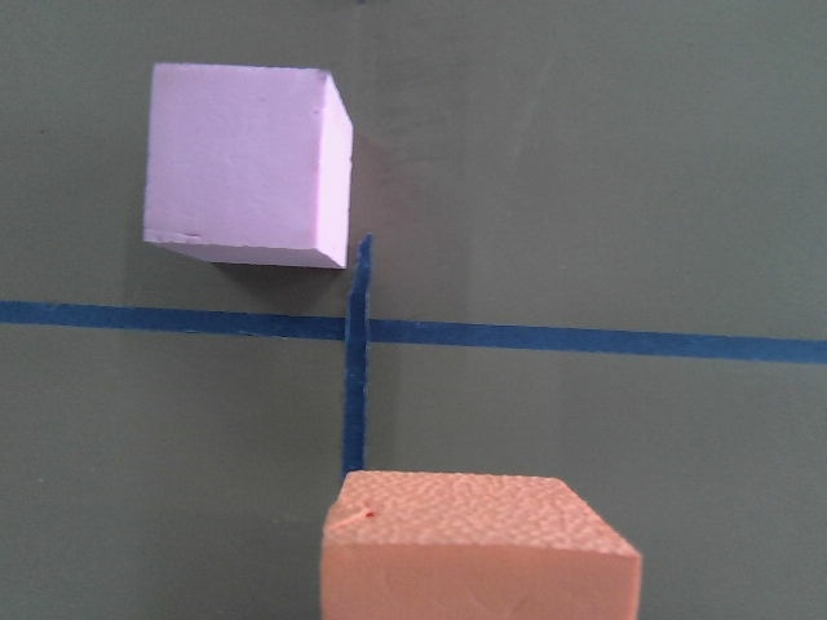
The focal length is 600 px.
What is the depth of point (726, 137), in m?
0.242
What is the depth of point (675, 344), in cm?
24.2
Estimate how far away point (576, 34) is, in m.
0.245
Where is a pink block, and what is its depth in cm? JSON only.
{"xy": [418, 545], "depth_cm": 10.0}
